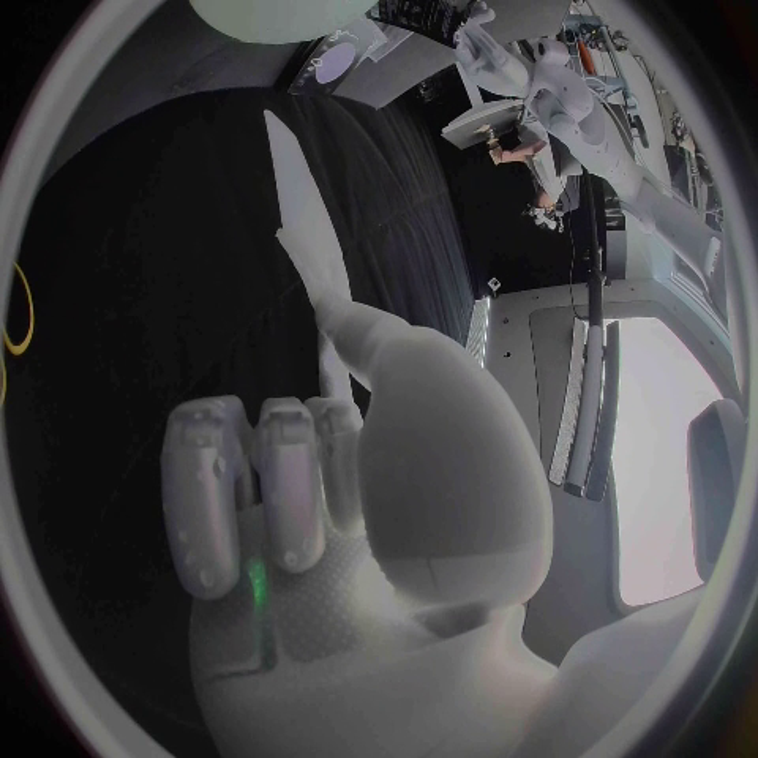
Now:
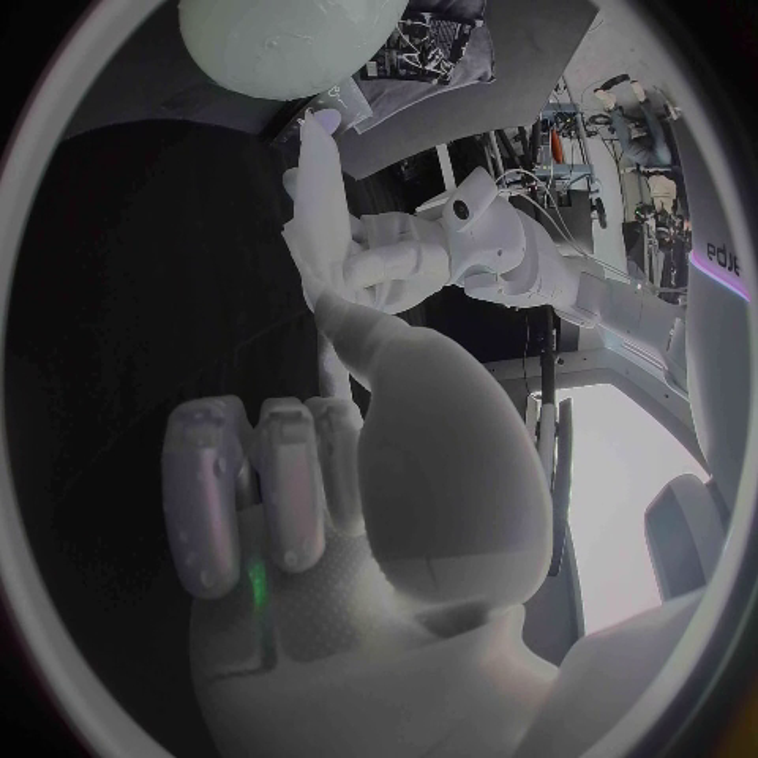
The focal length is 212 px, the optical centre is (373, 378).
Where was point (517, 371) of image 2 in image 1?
[564, 298]
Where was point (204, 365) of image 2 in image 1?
[251, 320]
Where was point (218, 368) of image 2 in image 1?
[265, 320]
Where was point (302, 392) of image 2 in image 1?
hidden
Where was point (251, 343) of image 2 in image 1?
[294, 290]
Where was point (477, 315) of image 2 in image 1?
[518, 237]
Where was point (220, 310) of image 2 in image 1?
[259, 265]
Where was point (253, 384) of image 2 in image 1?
[300, 329]
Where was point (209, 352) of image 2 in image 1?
[254, 307]
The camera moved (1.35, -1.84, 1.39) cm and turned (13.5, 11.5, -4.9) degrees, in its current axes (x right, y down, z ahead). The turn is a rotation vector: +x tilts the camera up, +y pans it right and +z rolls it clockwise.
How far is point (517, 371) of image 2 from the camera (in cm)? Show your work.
Same point in image 1: (564, 298)
Lens distortion: too large to triangulate
Depth by eye ≈ 245.6 cm
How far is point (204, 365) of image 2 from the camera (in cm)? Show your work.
Same point in image 1: (251, 320)
Lens distortion: too large to triangulate
Depth by eye ≈ 46.7 cm
